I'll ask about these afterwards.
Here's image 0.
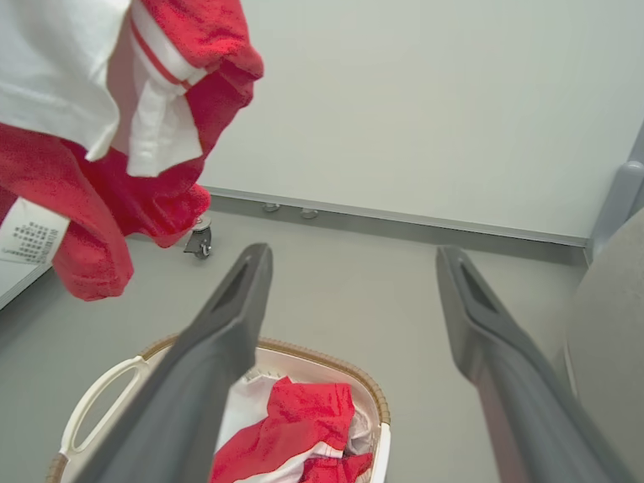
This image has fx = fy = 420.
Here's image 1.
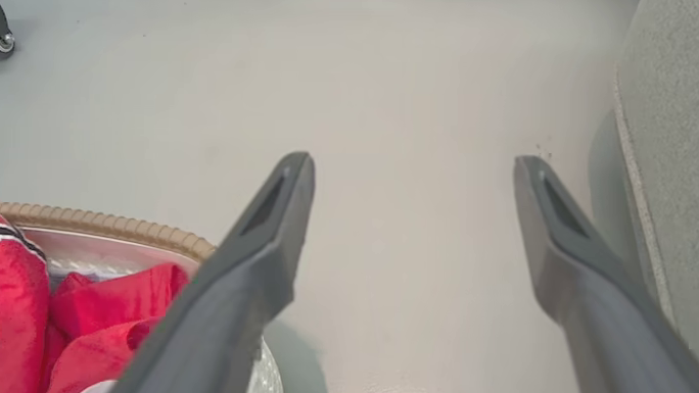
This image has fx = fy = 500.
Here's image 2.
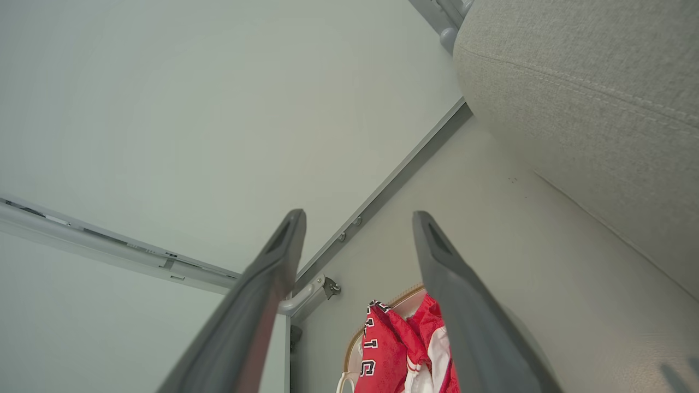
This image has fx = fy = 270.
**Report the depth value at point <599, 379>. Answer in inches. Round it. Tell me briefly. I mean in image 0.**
The camera is 16 inches from point <599, 379>.

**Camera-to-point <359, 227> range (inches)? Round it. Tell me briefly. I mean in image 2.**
Around 38 inches.

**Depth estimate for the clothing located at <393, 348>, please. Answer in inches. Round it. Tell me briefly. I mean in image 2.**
It's roughly 17 inches from the lens.

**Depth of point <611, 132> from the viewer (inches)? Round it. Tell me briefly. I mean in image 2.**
It's 7 inches away.

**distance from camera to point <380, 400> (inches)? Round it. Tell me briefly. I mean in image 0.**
It's roughly 17 inches from the lens.

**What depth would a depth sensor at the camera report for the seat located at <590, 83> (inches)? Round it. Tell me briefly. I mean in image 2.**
Somewhere near 8 inches.

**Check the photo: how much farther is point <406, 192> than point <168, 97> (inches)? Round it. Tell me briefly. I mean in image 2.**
It's 9 inches farther away.

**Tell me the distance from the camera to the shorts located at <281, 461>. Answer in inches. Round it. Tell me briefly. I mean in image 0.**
Somewhere near 16 inches.

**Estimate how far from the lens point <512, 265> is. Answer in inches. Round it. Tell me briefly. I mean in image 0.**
About 31 inches from the camera.

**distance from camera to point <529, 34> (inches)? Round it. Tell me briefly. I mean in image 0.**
It's 22 inches away.

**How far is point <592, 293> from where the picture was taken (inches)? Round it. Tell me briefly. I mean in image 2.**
Roughly 15 inches from the viewpoint.

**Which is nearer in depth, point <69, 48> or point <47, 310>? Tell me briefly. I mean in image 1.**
It looks like point <47, 310> is nearer.

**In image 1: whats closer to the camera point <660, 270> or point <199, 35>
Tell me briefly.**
That would be point <660, 270>.

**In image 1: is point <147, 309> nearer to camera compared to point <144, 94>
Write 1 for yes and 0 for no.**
1

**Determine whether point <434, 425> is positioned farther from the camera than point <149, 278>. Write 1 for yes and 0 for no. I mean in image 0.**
0

